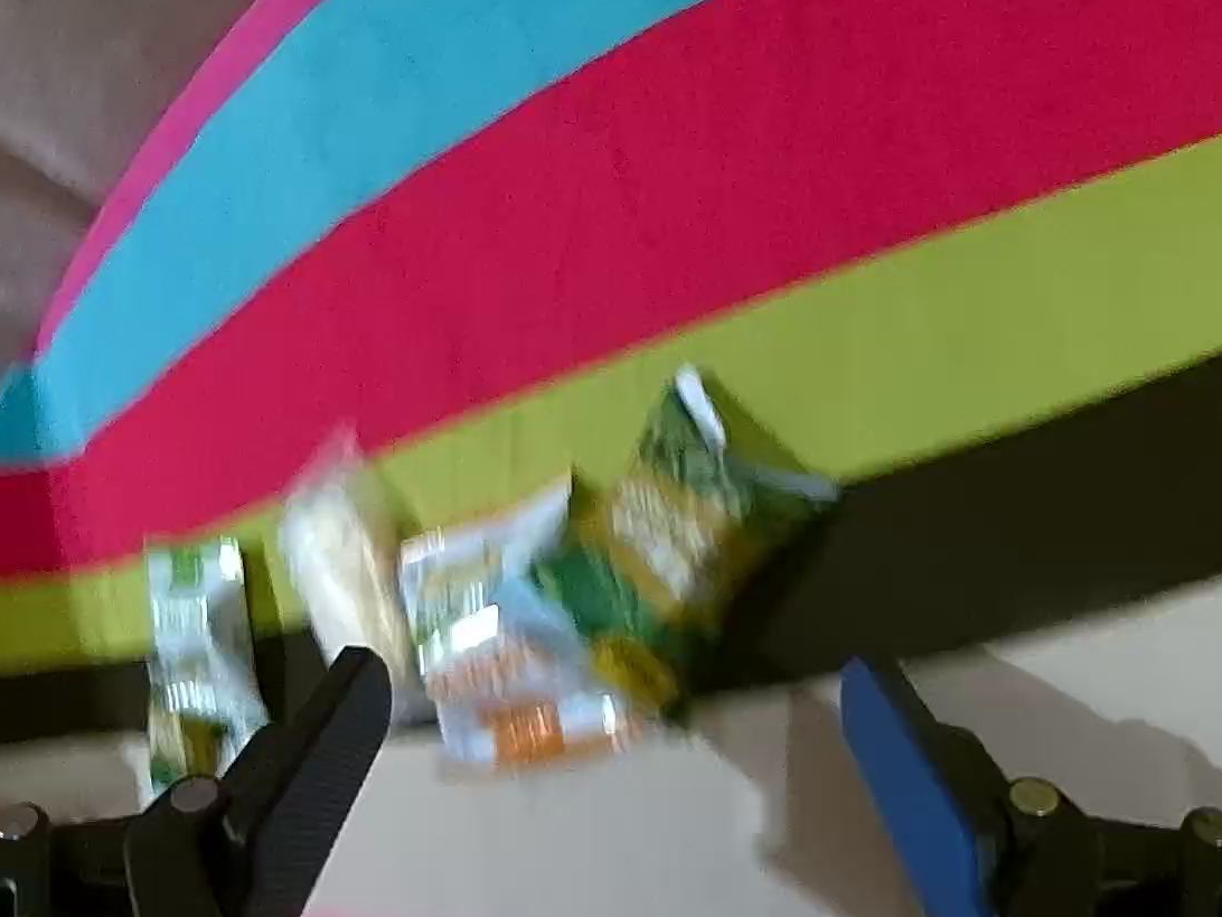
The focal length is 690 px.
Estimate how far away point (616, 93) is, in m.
0.134
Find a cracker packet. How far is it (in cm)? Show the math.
Position in the image: (647, 571)
Edges: (590, 654), (747, 448)
Size in the image = √((747 − 590)² + (654 − 448)²) = 259 px
True size ≈ 5.1 cm
Distance = focal length × true size / size in the image = 690 × 5.1 / 259 = 13.6 cm
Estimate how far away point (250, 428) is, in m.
0.206
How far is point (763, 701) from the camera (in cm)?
13.1
